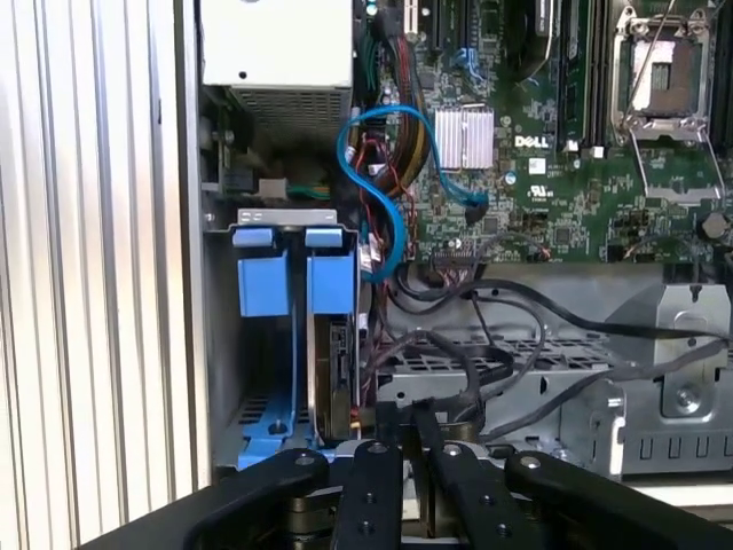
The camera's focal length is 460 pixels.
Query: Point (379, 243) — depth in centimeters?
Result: 28.7
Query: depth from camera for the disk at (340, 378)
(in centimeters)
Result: 21.8
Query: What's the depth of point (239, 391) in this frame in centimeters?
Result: 27.9
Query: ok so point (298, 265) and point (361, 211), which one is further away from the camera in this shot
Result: point (361, 211)
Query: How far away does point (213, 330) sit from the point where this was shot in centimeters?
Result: 22.5
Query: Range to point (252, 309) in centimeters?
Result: 20.5
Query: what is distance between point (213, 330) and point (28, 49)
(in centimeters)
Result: 28.0
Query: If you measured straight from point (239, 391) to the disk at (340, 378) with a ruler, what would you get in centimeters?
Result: 9.2
